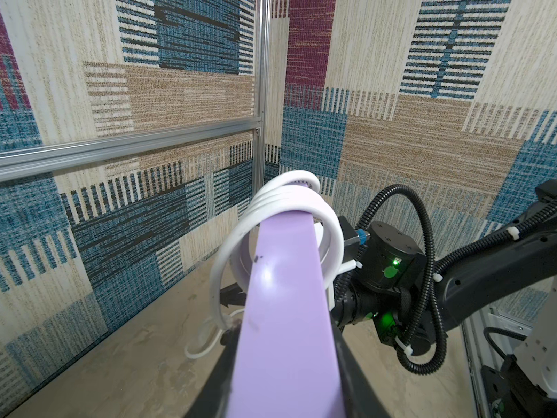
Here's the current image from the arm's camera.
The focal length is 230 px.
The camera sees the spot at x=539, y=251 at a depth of 25 cm.
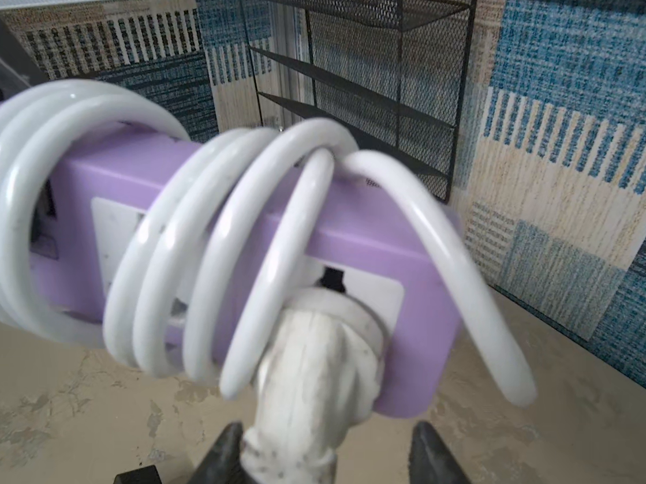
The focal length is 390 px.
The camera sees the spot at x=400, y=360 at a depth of 11 cm.
